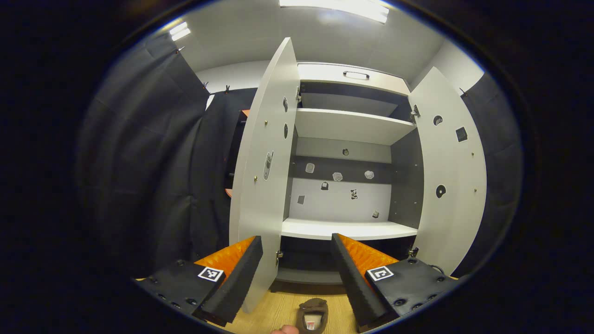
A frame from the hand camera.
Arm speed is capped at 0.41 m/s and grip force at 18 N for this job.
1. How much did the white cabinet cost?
Can't tell from the photo.
2. From the camera, how far is the point at (306,130)? Round it. Reply in plain English.
The point at (306,130) sits about 71 centimetres away.
3. Checking: how far is the point at (263,165) from my camera right now? Round it. Reply in plain English.
It's roughly 24 centimetres from the lens.
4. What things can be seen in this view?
White cabinet with doors and shelves, dark curtains, ceiling lights, gripper jaws, wooden floor, a brown object on the floor.
5. Need the farther of the point at (329,163) and the cabinet located at (348,229) from the camera. Reply in plain English.
the point at (329,163)
6. Any idea how far the point at (306,130) is from the cabinet located at (348,229)? Round it. Reply in plain English.
approx 55 centimetres
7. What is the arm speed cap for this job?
0.41 m/s
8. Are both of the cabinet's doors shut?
No, they're open.
